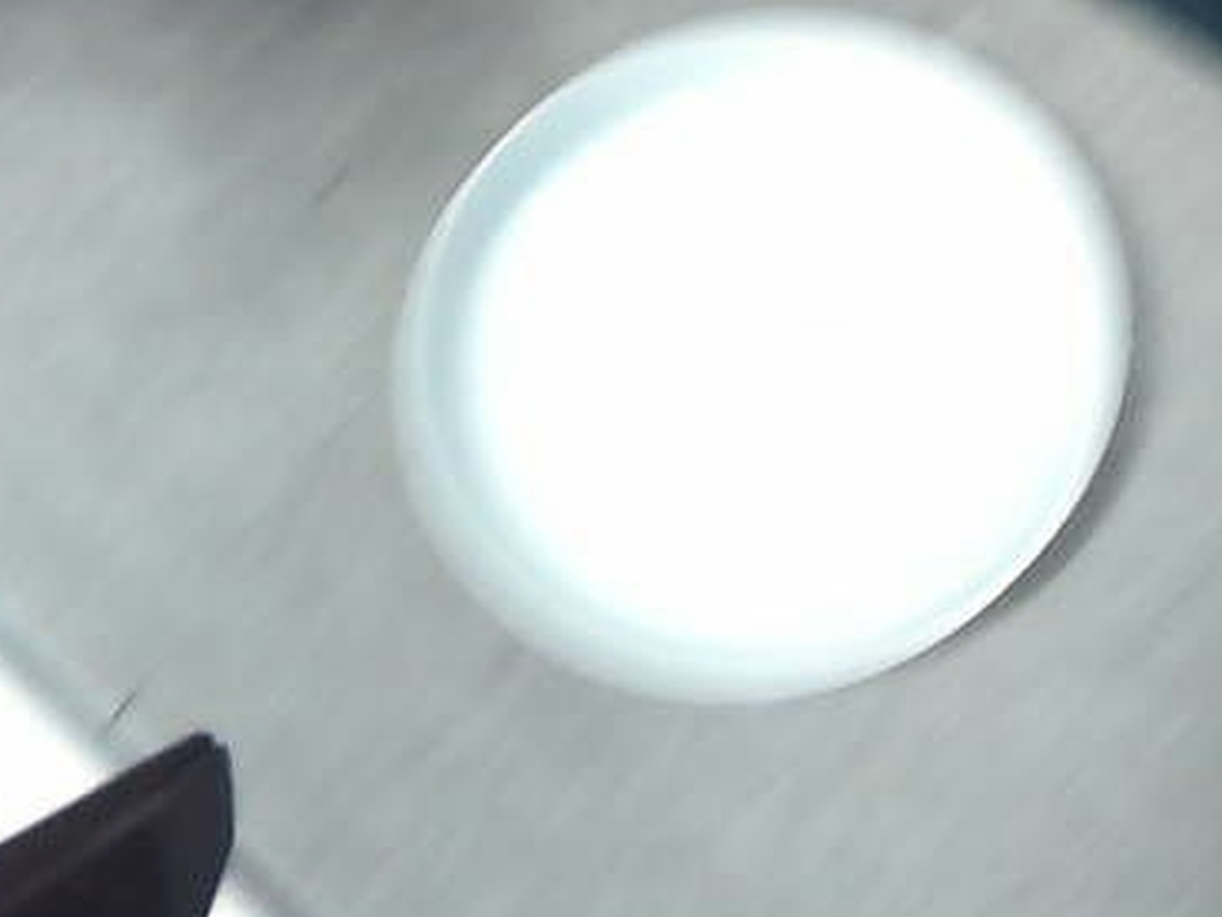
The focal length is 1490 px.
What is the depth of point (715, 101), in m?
0.419
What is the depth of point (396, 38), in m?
0.449
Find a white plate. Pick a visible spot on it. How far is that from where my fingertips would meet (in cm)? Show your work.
Where the fingertips would meet: at (785, 777), depth ≈ 12.3 cm
White plate: at (765, 353), depth ≈ 39.8 cm
Forward = object depth - fingertip depth = 39.8 - 12.3 = 27.5 cm
Right of the fingertips ≈ -0.3 cm
Down from the fingertips ≈ -4.7 cm
Total distance = √(forward² + right² + down²) = √(27.5² + (-0.3)² + (-4.7)²) = 27.9 cm
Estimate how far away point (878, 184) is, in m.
0.408
